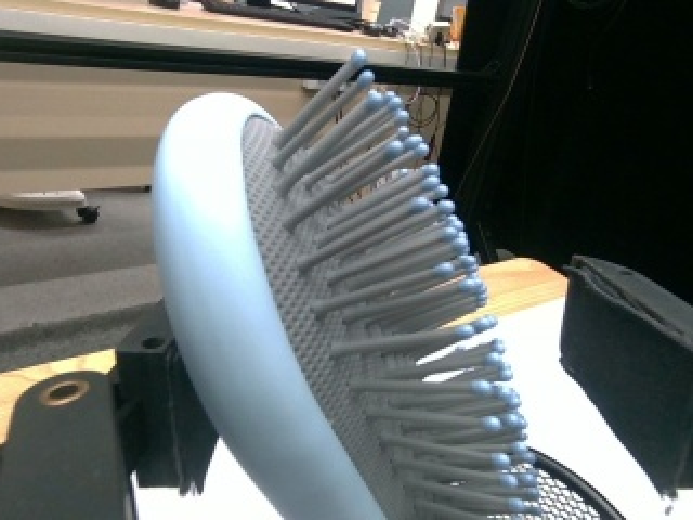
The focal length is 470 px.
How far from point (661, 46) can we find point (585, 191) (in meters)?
0.388

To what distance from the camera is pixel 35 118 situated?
1.041 meters

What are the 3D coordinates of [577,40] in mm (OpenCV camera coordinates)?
(604, -576, 1211)

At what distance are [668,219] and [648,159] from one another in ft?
0.516

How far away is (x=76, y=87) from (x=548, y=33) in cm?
113.3

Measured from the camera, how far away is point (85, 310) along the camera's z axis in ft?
4.133

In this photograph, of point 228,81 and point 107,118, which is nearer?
point 107,118

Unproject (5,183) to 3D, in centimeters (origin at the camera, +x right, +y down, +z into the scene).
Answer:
(-78.1, -17.6, 108.6)

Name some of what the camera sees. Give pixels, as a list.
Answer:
- hairbrush (330,326)

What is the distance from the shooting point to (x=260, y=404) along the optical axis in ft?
0.211

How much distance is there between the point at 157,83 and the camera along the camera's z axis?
1125 millimetres

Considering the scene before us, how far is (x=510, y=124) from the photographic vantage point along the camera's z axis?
4.176 ft

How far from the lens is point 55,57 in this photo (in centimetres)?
74.0

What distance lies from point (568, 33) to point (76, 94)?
47.32 inches

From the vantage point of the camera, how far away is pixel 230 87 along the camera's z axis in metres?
1.214

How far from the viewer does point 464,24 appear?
1.155 metres

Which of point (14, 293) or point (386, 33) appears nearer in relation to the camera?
point (14, 293)

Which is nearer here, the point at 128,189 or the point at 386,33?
the point at 386,33
